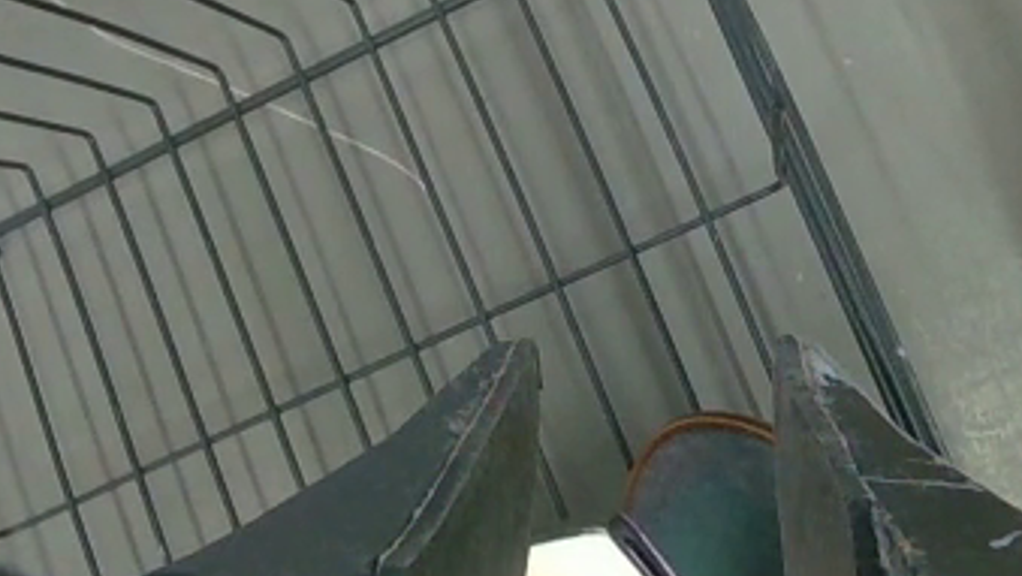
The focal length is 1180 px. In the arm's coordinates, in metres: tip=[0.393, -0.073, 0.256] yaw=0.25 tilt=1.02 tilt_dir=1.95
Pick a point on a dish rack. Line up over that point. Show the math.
Dish rack: at (287, 98)
Spot straight below the gripper: (803, 376)
Error right in the picture ≈ -0.177 m
Error up in the picture ≈ 0.096 m
Picture right, in the arm's axes = (cos(yaw), sin(yaw)) = (cos(0.25), sin(0.25)) = (0.969, 0.247)
Picture up, in the arm's axes = (-sin(yaw), cos(yaw)) = (-0.247, 0.969)
Move = error right * picture right + error up * picture up = -0.177 * (0.969, 0.247) + 0.096 * (-0.247, 0.969) = (-0.195, 0.049) m
Target = tip + move = (0.393, -0.073) + (-0.195, 0.049) = (0.198, -0.024) m
Distance to move = sqrt((-0.195)^2 + 0.049^2) = 0.201 m
Lined up already (within 0.02 m)? 0.201 >= 0.02, so no
